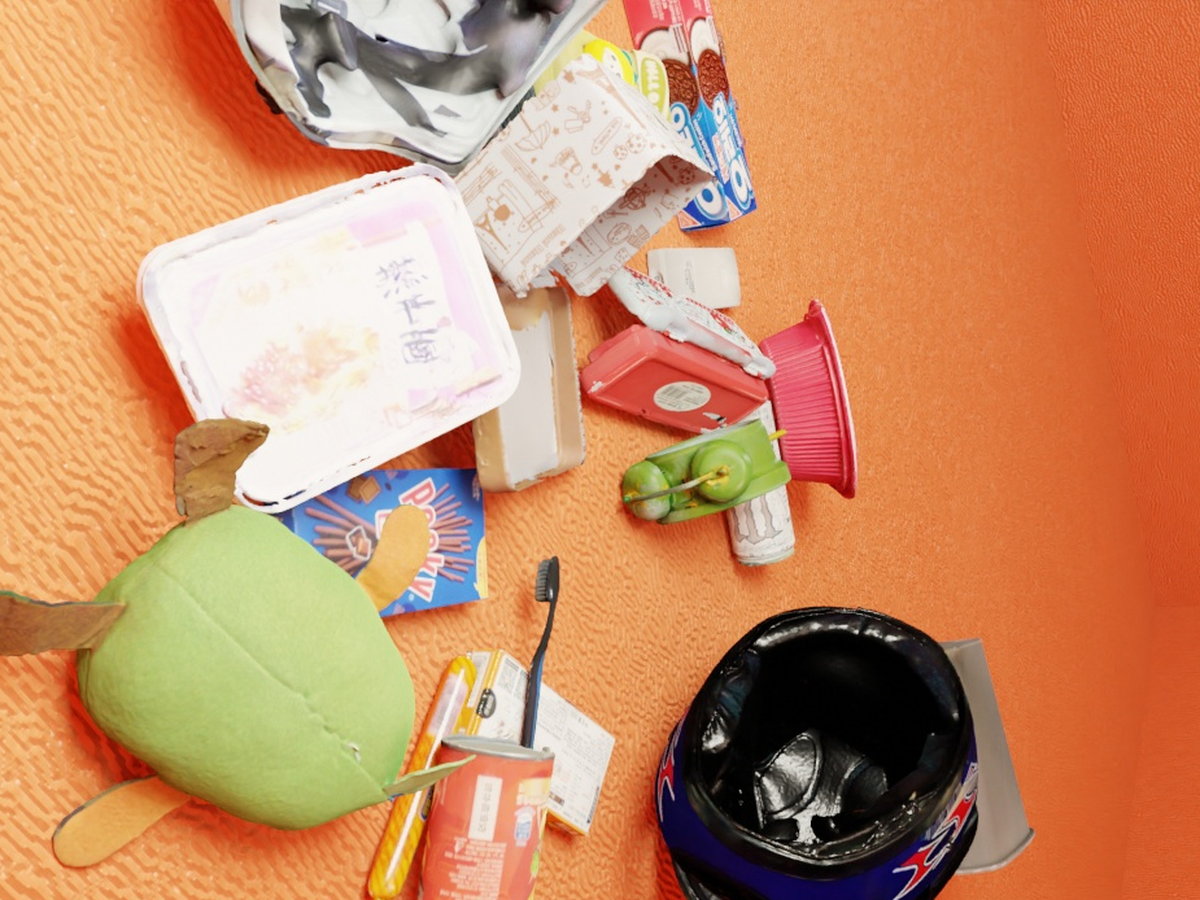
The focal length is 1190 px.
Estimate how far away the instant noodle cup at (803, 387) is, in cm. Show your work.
Endpoints: (811, 300), (848, 497)
Physical span ≈ 18.9 cm
Span in pixels = √((848 − 811)² + (497 − 300)²) = 200 px
Depth = focal length × physical span / span in pixels = 1190 × 18.9 / 200 = 112.5 cm
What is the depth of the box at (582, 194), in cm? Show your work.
Endpoints: (652, 105), (491, 269)
Physical span ≈ 14.9 cm
Span in pixels = √((652 − 491)² + (269 − 105)²) = 230 px
Depth = focal length × physical span / span in pixels = 1190 × 14.9 / 230 = 77.1 cm
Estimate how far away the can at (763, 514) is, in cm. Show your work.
Endpoints: (746, 416), (769, 564)
Physical span ≈ 13.6 cm
Span in pixels = √((769 − 746)² + (564 − 416)²) = 150 px
Depth = focal length × physical span / span in pixels = 1190 × 13.6 / 150 = 107.9 cm
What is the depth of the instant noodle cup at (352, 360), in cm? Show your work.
Endpoints: (180, 389), (483, 253)
Physical span ≈ 17.2 cm
Span in pixels = √((483 − 180)² + (389 − 253)²) = 332 px
Depth = focal length × physical span / span in pixels = 1190 × 17.2 / 332 = 61.7 cm
